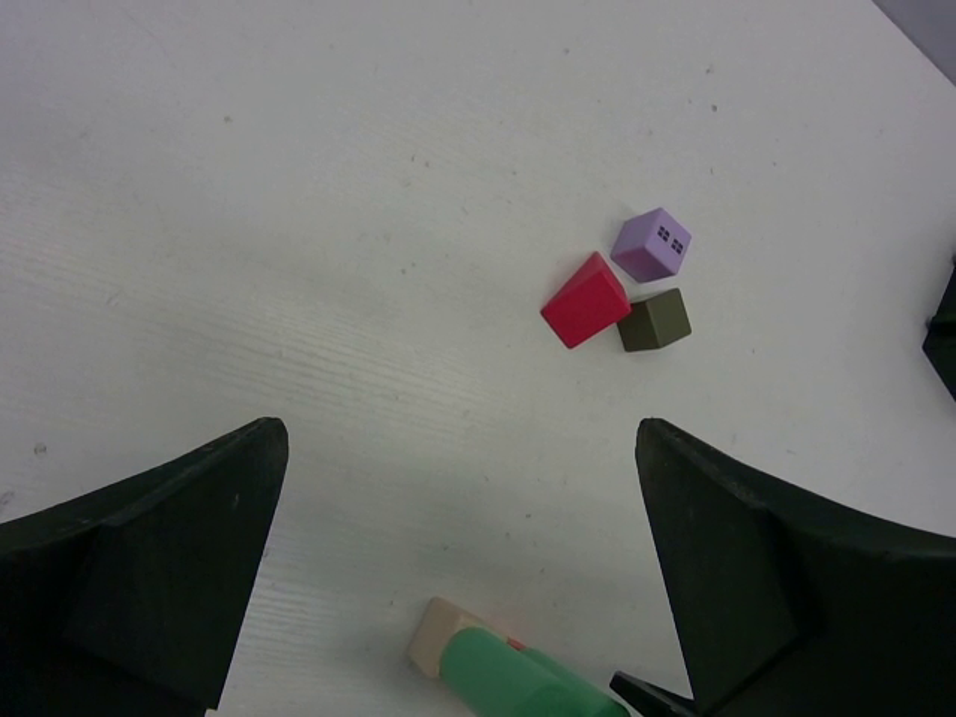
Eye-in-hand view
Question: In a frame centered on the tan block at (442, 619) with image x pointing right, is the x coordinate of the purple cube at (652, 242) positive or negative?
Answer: positive

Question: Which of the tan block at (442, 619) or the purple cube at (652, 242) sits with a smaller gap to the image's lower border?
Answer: the tan block

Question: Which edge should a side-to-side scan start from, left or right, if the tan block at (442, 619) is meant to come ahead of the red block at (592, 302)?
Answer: left

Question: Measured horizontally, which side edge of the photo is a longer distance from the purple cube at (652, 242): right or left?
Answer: left

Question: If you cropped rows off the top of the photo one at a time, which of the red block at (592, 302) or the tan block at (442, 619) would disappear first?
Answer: the red block

